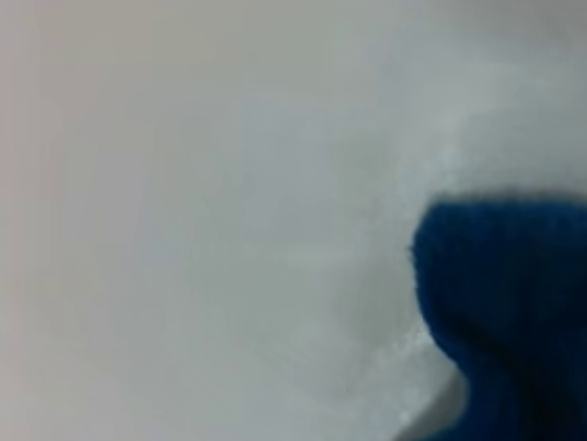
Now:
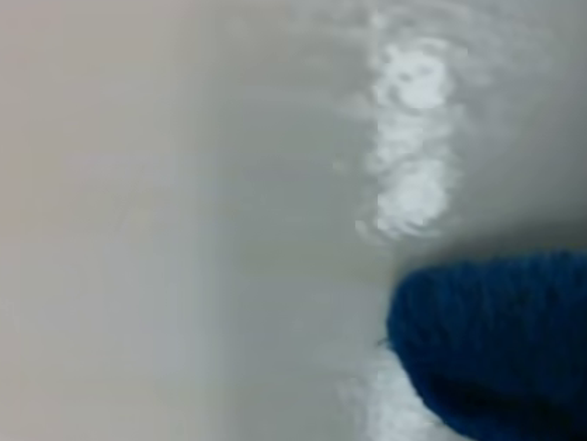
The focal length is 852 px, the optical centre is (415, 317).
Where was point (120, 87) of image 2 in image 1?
out of view
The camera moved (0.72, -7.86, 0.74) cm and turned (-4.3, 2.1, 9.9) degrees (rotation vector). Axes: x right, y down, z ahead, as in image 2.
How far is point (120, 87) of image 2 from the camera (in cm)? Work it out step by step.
Match in image 1: out of view, so can't triangulate
Depth ≈ 11.0 cm
